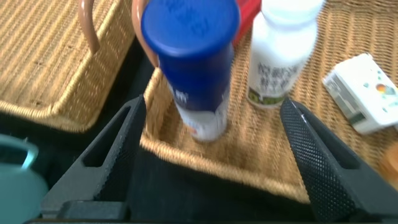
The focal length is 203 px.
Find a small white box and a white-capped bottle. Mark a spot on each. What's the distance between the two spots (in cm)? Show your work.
Small white box: pixel (363, 93), depth ≈ 21.9 cm
White-capped bottle: pixel (280, 56), depth ≈ 16.3 cm
Difference in the image plane ≈ 11.7 cm
Depth difference = 21.9 − 16.3 = 5.6 cm
Straight-line distance = √(difference in the image plane² + depth difference²) = √(11.7² + 5.6²) = 13.0 cm
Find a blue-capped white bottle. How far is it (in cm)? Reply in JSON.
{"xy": [186, 56], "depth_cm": 9.6}
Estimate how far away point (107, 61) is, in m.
0.269
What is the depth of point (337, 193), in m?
0.077
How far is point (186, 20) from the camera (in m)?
0.101
